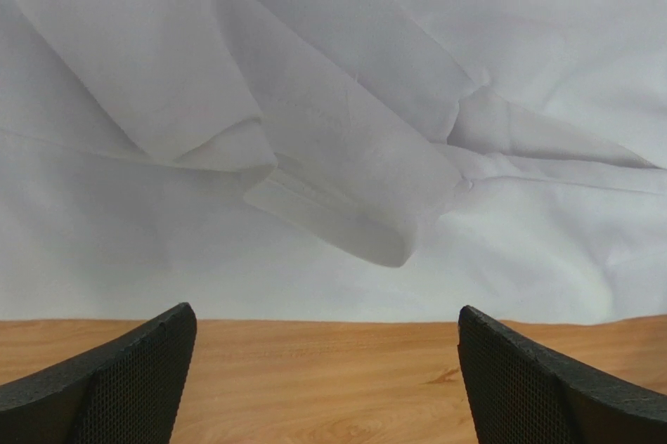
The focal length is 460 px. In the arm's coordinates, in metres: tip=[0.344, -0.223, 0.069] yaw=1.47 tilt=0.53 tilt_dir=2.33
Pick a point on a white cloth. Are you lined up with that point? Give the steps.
White cloth: at (315, 159)
Where the gripper would land: (277, 242)
Error right in the picture ~ 0.012 m
Error up in the picture ~ 0.039 m
Picture right, in the arm's axes = (cos(yaw), sin(yaw)) = (cos(1.47), sin(1.47)) = (0.101, 0.995)
Picture up, in the arm's axes = (-sin(yaw), cos(yaw)) = (-0.995, 0.101)
Move = error right * picture right + error up * picture up = 0.012 * (0.101, 0.995) + 0.039 * (-0.995, 0.101) = (-0.038, 0.016) m
Goal = tip + move = (0.344, -0.223) + (-0.038, 0.016) = (0.306, -0.207) m
Distance to move = sqrt((-0.038)**2 + 0.016**2) = 0.041 m
Lined up (within 0.02 m)? 0.041 >= 0.02, so no
